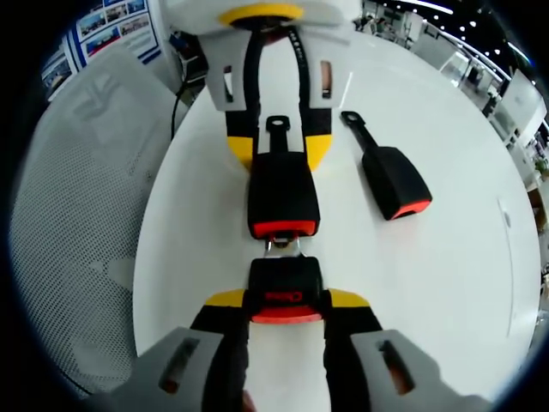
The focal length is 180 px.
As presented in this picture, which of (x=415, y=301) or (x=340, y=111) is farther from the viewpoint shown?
(x=340, y=111)

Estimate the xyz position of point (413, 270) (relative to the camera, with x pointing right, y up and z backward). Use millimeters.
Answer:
(120, -55, -126)

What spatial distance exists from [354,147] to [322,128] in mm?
85

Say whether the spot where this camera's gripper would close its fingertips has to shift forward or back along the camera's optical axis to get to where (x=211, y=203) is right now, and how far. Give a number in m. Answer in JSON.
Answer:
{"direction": "forward", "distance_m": 0.035}

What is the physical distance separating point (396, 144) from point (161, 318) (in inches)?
12.78

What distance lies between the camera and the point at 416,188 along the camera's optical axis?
0.422ft

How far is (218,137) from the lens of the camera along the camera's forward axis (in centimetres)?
19.9

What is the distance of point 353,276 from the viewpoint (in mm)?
129

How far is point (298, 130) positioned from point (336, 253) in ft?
0.476

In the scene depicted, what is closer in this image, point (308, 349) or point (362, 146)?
point (308, 349)

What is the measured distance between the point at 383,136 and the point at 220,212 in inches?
8.62

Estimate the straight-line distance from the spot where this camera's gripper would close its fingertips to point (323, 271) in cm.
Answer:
3.3

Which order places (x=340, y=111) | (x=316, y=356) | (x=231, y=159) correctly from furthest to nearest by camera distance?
(x=340, y=111), (x=231, y=159), (x=316, y=356)

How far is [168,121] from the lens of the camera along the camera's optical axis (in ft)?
0.703

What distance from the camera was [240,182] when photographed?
0.555 feet

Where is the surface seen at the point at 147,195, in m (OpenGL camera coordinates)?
(-0.170, 0.019, -0.187)

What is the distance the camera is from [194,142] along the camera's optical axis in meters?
0.198

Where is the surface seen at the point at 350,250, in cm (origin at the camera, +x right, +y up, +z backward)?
(5.7, -3.3, -13.8)

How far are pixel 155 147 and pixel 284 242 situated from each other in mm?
220

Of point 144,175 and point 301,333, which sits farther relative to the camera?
point 144,175

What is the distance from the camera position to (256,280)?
0.372ft

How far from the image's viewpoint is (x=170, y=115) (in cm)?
21.5

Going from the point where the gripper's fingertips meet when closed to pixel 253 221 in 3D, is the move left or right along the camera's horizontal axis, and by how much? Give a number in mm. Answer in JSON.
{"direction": "left", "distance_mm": 22}

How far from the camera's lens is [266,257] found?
13.4 centimetres

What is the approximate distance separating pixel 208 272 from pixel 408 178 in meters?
0.193

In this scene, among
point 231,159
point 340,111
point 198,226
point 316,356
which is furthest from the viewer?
point 340,111

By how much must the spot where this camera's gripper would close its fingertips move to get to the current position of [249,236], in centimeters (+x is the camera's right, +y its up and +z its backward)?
(-3.0, 4.0, -2.1)
